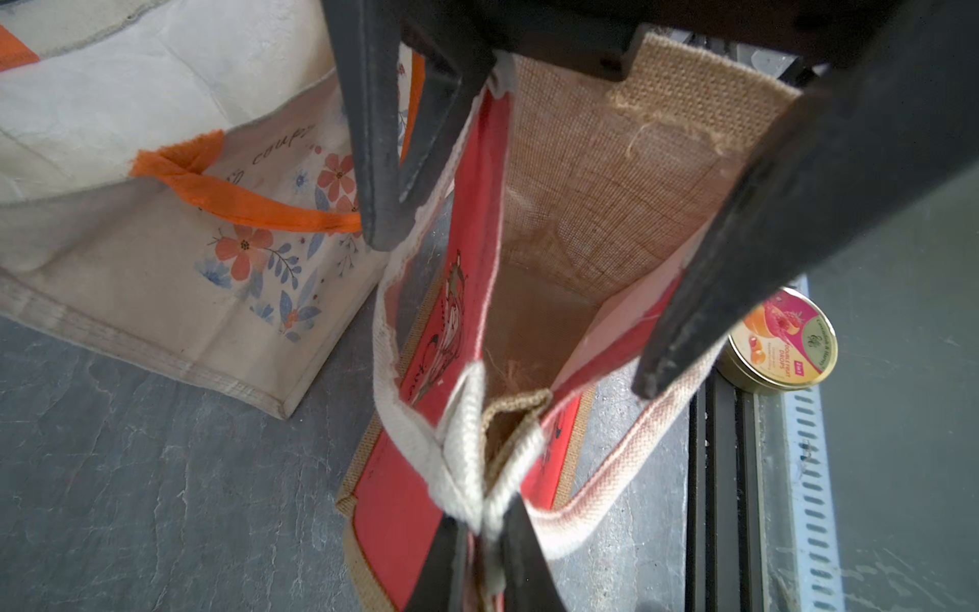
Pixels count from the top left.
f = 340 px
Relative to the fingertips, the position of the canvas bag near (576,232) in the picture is higher.
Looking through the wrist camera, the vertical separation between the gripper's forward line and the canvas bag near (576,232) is 24 mm up.
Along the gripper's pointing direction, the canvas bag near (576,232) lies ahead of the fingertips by 176 mm.
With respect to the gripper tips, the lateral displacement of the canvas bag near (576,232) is 64 mm right.
